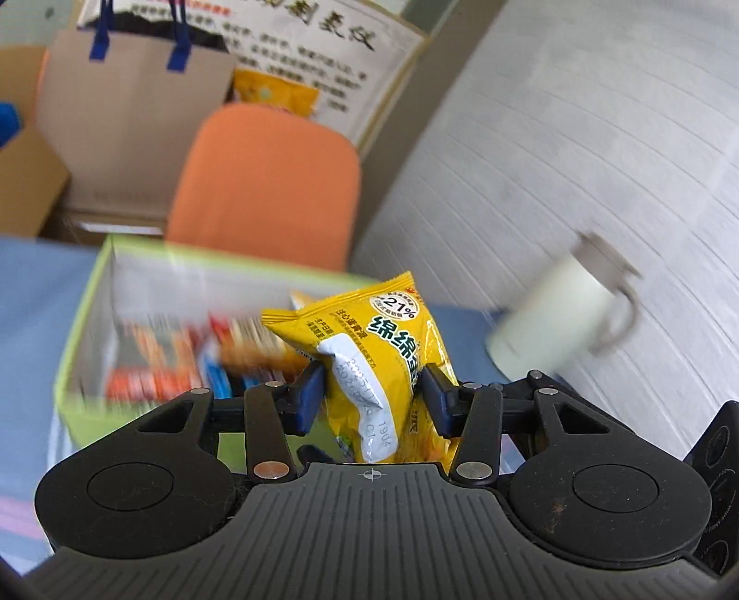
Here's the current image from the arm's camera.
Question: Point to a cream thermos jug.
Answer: 564,323

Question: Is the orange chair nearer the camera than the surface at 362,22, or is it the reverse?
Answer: That's the orange chair.

